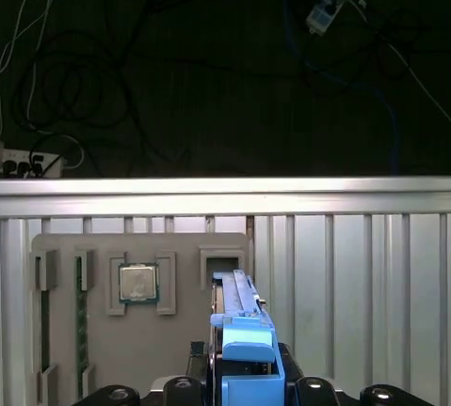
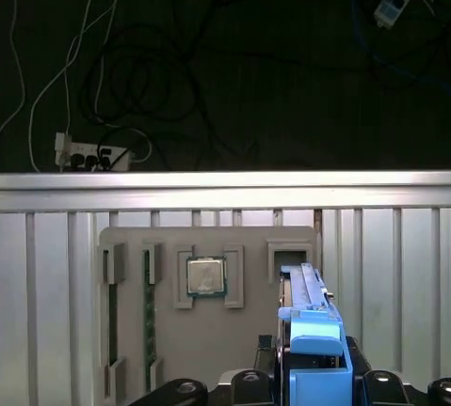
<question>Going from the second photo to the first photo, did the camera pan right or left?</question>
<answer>Right</answer>
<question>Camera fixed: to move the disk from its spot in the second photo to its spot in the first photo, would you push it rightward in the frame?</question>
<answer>No</answer>
